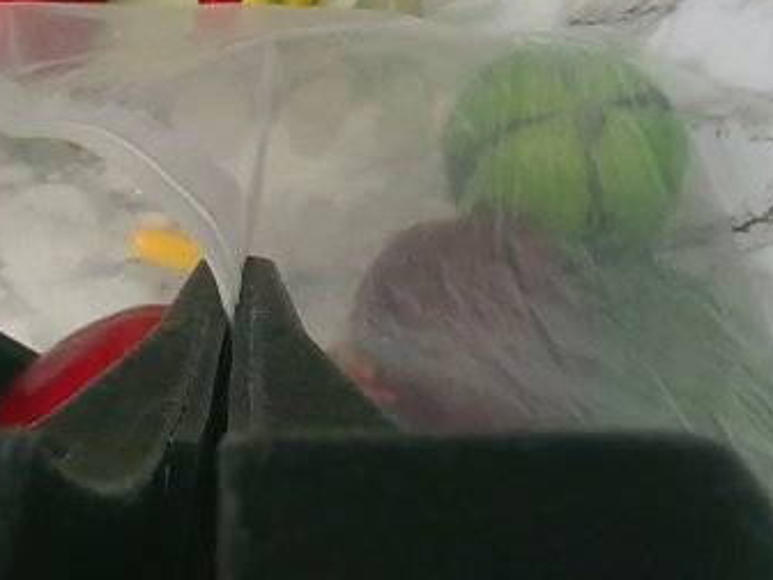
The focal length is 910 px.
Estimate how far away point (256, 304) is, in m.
0.117
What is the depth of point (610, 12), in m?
0.365
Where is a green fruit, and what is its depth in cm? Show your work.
Pixel: (564, 139)
Edges: (456, 104), (682, 177)
Apparent span = √((682 - 456)² + (177 - 104)²) = 237 px
True span ≈ 8.7 cm
Depth = focal length · true span / apparent span = 910 · 8.7 / 237 = 33.4 cm
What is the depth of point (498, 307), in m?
0.317
